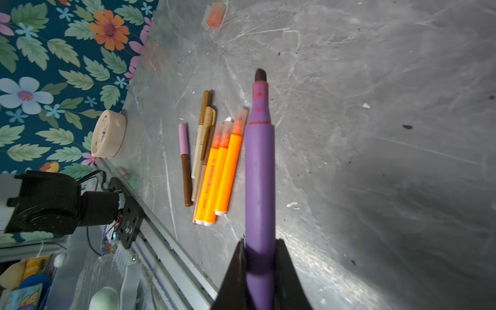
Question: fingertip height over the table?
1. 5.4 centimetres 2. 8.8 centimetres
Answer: 2

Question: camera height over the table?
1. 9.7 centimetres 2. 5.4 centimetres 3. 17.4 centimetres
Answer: 3

